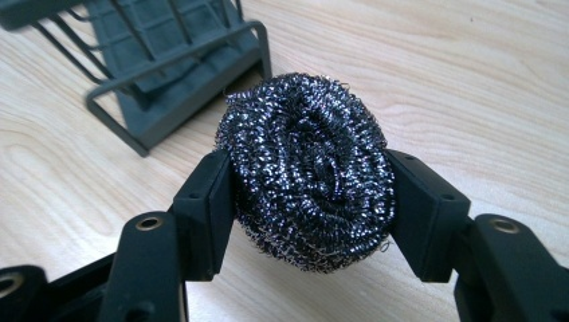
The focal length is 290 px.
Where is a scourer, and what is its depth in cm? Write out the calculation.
Location: (301, 137)
Endpoints: (281, 75), (337, 268)
Apparent size = √((337 - 281)² + (268 - 75)²) = 201 px
True size ≈ 6.4 cm
Distance from the camera = focal length × true size / apparent size = 290 × 6.4 / 201 = 9.2 cm
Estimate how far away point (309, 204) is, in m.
0.082
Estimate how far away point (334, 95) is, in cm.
9.7
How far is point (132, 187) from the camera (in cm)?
17.5
